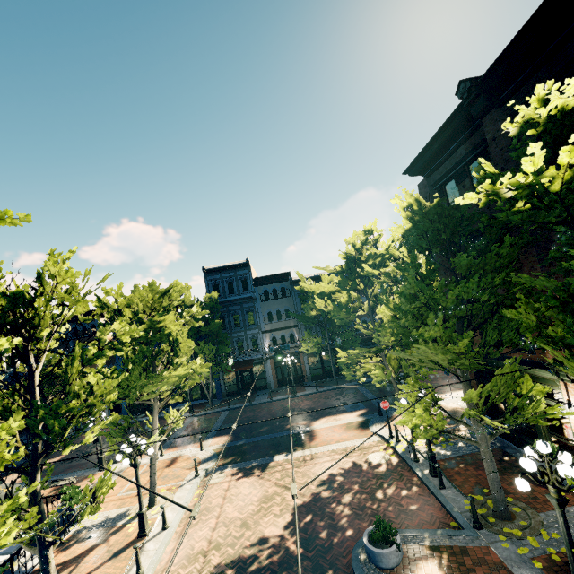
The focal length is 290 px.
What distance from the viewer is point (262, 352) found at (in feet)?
103

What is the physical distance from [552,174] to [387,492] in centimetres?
1208

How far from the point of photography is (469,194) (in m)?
5.64

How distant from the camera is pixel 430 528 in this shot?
9039 millimetres

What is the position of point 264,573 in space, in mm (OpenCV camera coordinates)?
(-680, 8526, 8539)

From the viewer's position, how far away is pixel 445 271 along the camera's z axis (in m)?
14.6

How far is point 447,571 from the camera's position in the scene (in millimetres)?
7445

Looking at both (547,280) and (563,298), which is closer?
(563,298)

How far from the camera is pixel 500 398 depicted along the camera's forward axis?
28.7ft

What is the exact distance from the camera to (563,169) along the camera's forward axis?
10.8 ft

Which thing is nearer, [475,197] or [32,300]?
[475,197]

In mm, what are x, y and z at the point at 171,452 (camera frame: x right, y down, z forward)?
(-7479, 10738, 18625)

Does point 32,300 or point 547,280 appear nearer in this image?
point 547,280

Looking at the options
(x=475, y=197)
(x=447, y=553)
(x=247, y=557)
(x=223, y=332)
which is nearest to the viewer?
(x=475, y=197)

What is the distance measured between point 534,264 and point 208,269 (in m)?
28.2

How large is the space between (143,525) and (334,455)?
8793 millimetres

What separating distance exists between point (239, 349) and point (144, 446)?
20.2 meters

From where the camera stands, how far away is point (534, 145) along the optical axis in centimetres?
327

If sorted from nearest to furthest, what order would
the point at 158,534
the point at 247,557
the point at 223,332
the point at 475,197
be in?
1. the point at 475,197
2. the point at 247,557
3. the point at 158,534
4. the point at 223,332

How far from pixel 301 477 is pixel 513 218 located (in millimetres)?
13673

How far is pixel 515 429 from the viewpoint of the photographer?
12141 millimetres

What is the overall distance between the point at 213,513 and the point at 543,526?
11205 millimetres

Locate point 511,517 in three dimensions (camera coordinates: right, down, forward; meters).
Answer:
(6.80, 6.99, 8.69)
